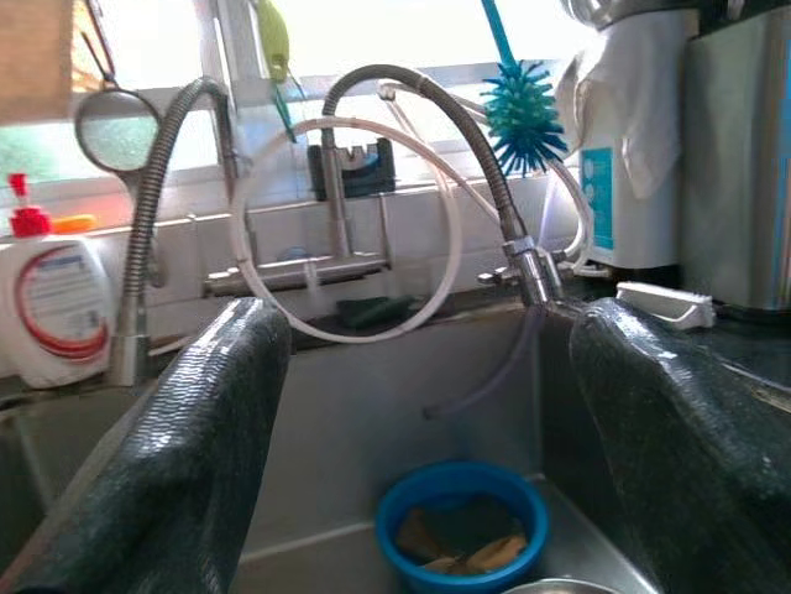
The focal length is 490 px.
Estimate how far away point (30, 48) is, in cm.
42.8
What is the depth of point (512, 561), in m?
0.411
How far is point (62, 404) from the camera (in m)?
0.424
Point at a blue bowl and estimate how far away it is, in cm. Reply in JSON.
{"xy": [449, 479], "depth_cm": 51.7}
